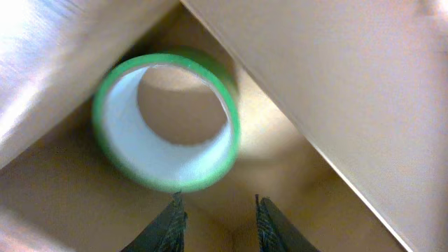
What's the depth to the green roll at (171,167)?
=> 17.4 cm
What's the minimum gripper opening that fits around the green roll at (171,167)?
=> 8.9 cm
